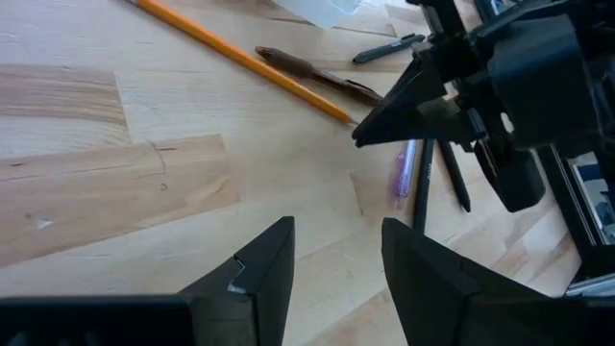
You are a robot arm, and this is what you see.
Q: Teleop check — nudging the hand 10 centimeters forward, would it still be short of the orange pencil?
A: Yes.
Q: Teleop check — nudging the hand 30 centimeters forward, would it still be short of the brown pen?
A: No.
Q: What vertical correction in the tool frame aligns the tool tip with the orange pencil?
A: Up 5.2 centimeters.
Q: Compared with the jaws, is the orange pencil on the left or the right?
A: Left.
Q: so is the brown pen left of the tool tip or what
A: Yes.
